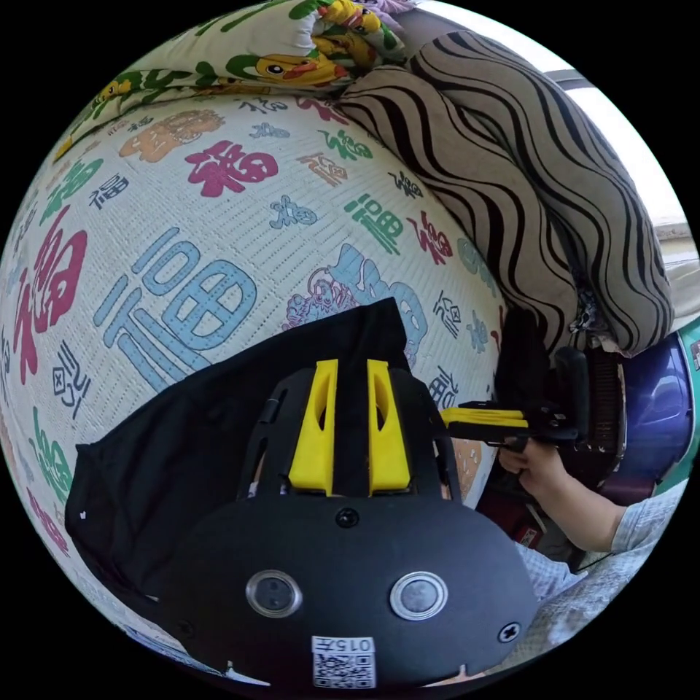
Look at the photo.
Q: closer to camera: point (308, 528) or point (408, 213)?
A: Point (308, 528).
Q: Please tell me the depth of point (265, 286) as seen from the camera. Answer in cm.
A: Around 20.4 cm.
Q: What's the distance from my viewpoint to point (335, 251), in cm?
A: Around 25.7 cm.
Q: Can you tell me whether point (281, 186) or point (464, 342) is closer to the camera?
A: Point (281, 186).
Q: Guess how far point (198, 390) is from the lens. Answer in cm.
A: Around 15.3 cm.
